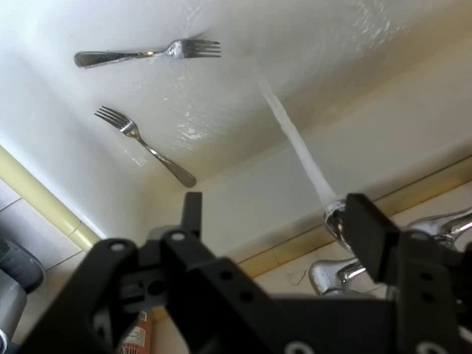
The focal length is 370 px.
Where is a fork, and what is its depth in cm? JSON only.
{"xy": [107, 114], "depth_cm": 57.8}
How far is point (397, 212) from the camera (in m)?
0.502
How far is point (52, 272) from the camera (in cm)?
53.1
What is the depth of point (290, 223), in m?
0.543
